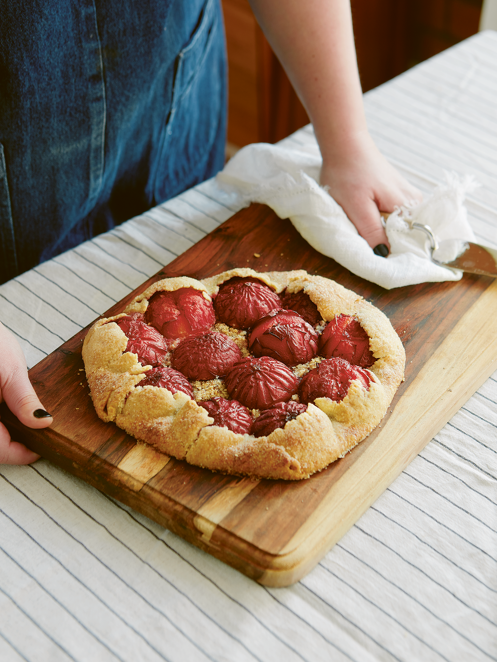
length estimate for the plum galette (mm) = 279
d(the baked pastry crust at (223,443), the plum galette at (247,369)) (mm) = 76
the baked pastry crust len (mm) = 261
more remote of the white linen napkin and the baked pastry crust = white linen napkin
